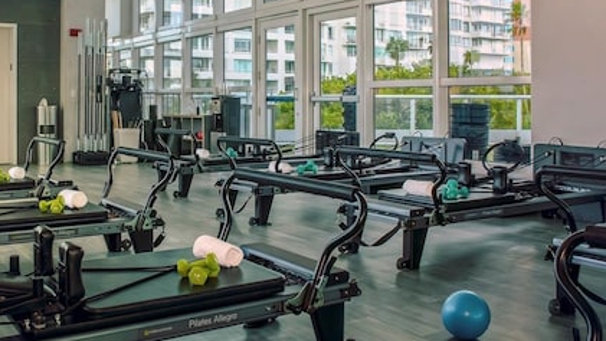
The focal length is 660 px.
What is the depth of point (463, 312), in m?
2.793
